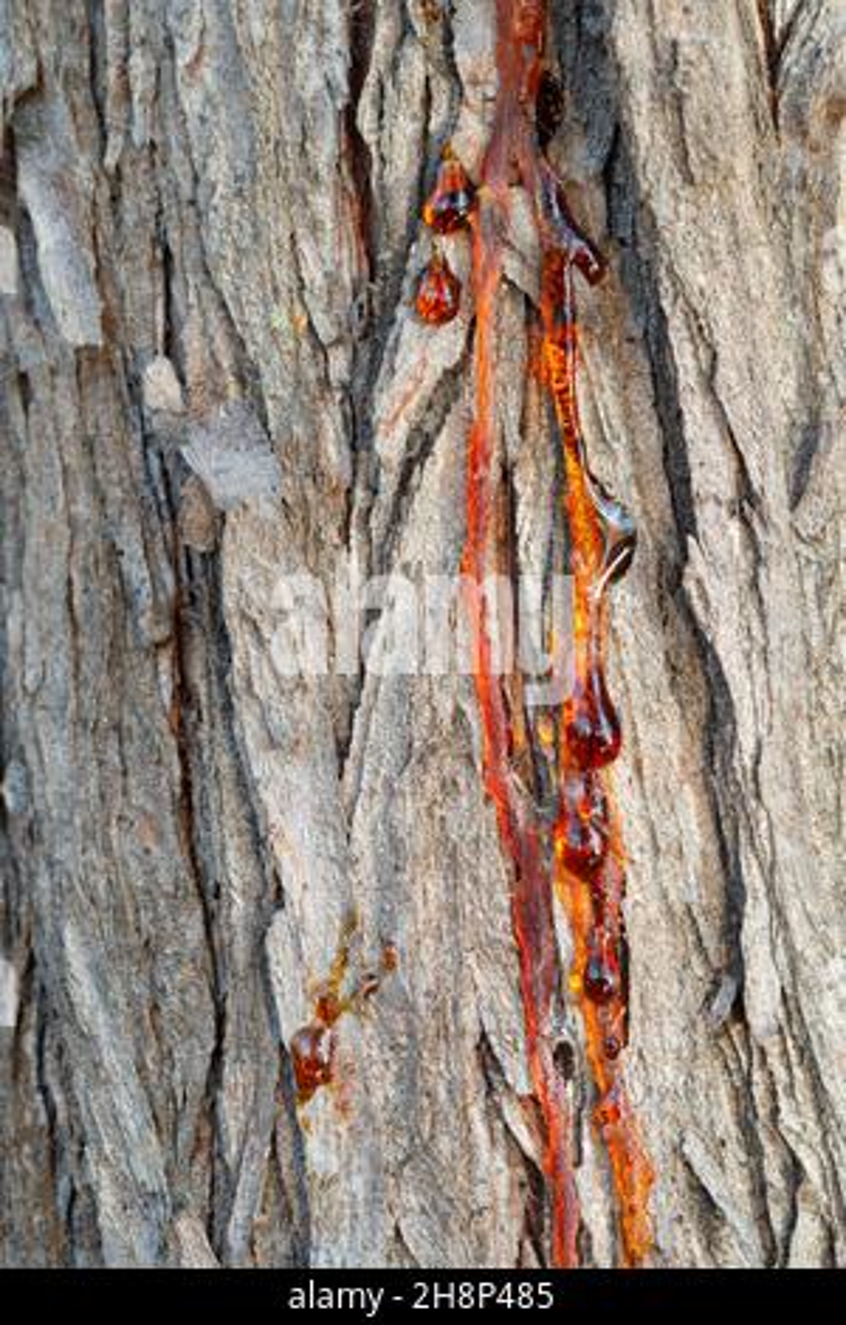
* **the glossy sap droplet located at (590,723) depth:** 43 cm
* **the small resin bead located at (582,824) depth:** 43 cm
* **the surface at (675,314) depth:** 42 cm
* **the surface at (94,802) depth:** 45 cm
